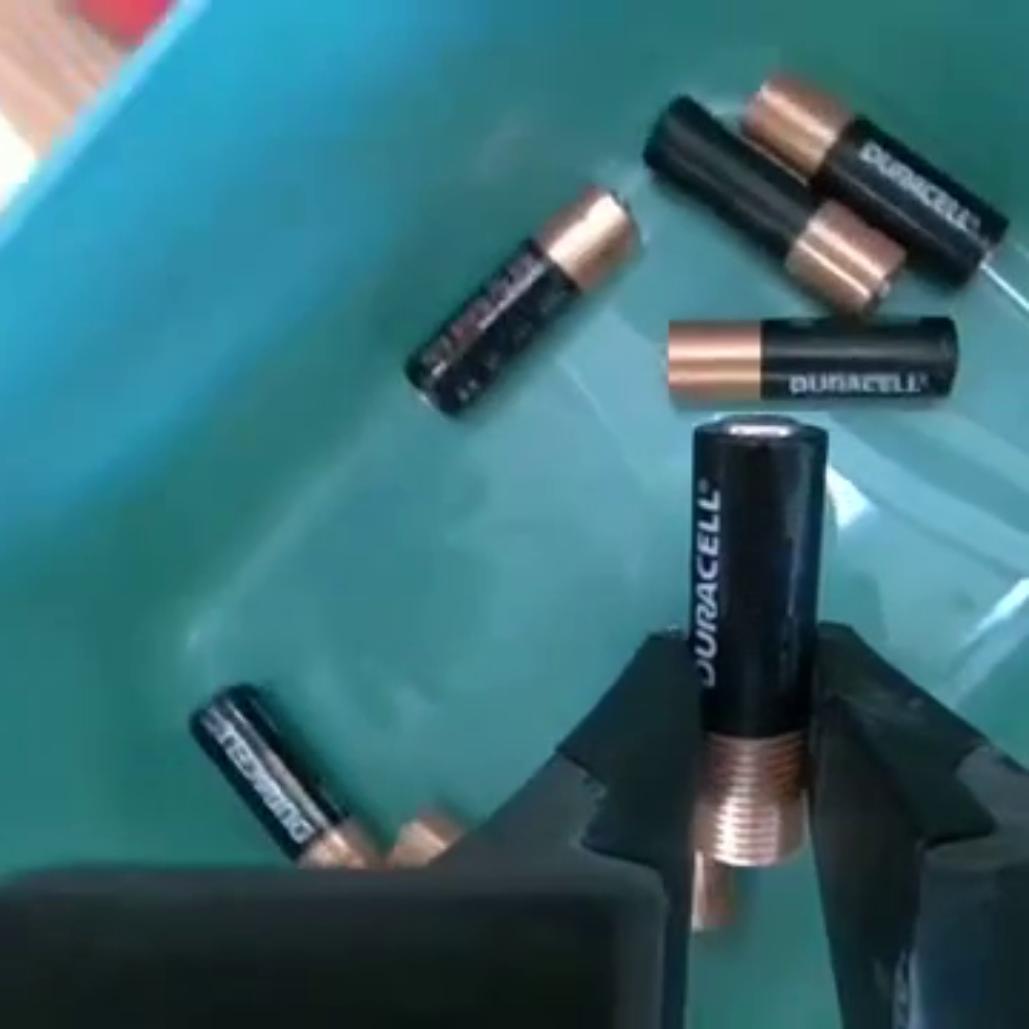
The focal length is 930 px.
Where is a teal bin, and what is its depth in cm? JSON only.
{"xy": [138, 501], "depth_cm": 15.4}
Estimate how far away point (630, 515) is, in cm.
17.1
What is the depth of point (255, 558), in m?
0.181
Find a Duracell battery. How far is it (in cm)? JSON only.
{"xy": [810, 232], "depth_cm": 15.7}
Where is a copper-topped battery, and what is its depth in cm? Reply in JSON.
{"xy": [856, 161], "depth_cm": 15.5}
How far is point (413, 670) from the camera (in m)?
0.176
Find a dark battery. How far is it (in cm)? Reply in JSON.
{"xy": [784, 358], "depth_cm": 15.5}
